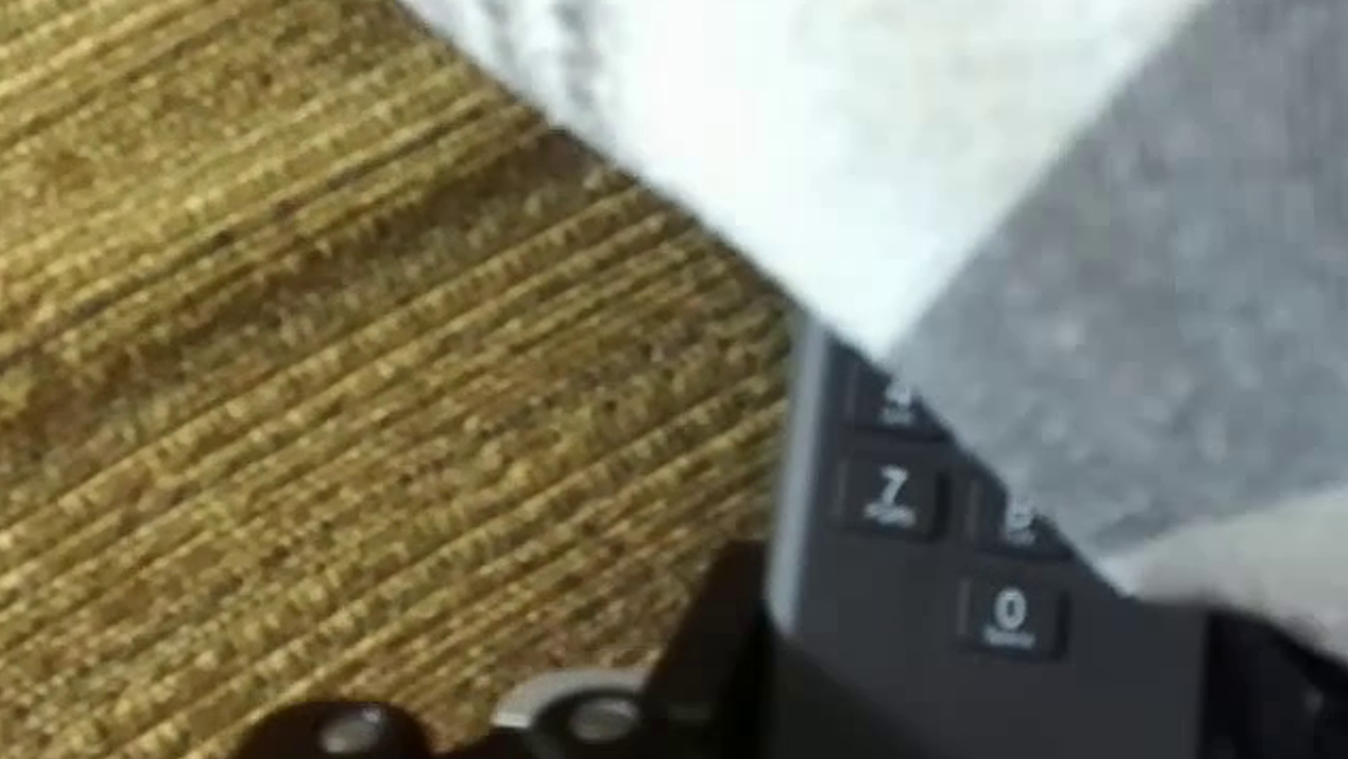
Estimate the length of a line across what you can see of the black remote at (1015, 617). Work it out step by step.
Actual size ≈ 4.1 cm
Opposite edges: (765, 586), (1204, 642)
Size in pixels = √((1204 − 765)² + (642 − 586)²) = 443 px
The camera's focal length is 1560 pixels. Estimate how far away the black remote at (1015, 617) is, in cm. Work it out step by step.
Depth = focal length × actual size ÷ size in pixels = 1560 × 4.1 ÷ 443 = 14.4 cm
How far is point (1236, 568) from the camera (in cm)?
10.1
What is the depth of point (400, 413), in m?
0.160
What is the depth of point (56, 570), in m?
0.153
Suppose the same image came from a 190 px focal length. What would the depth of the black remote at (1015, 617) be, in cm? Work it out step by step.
Depth = focal length × actual size ÷ size in pixels = 190 × 4.1 ÷ 443 = 1.8 cm
